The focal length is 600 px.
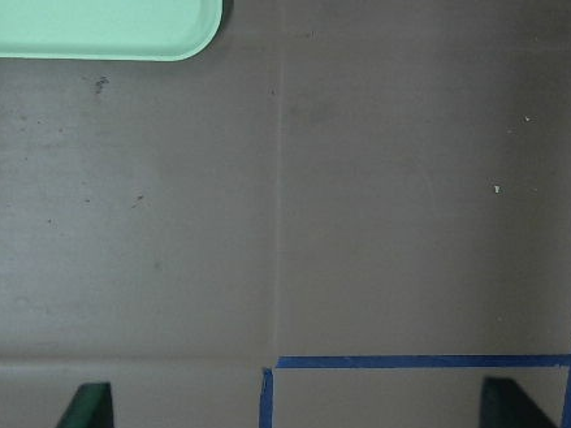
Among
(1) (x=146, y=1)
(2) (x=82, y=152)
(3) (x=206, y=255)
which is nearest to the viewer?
(1) (x=146, y=1)

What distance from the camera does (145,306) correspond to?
1.469 ft

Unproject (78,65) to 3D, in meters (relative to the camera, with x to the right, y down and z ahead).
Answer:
(-0.138, -0.099, 0.392)

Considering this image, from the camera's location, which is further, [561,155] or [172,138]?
[561,155]

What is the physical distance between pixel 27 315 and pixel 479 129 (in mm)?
354

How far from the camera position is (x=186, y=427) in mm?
481

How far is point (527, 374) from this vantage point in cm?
49.3

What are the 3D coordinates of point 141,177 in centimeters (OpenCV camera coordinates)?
(-10.1, -2.6, 41.8)

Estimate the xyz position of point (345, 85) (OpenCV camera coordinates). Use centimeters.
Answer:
(4.1, -8.8, 41.2)

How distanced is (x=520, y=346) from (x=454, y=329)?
0.182 ft

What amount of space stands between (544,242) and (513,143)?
8.1 cm

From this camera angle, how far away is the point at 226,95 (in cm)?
40.7

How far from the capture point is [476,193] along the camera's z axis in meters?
0.44

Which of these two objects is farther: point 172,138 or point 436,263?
point 436,263

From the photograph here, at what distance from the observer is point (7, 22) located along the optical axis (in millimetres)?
378

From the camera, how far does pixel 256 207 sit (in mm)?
433

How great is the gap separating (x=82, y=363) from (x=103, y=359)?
16mm

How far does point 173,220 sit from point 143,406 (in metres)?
0.15

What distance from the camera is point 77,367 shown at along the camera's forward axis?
1.502 feet

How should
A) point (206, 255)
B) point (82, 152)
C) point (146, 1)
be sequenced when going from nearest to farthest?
point (146, 1)
point (82, 152)
point (206, 255)

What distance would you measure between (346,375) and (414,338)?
2.33 inches

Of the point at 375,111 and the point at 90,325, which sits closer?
the point at 375,111

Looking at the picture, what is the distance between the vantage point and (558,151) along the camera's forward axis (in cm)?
44.0
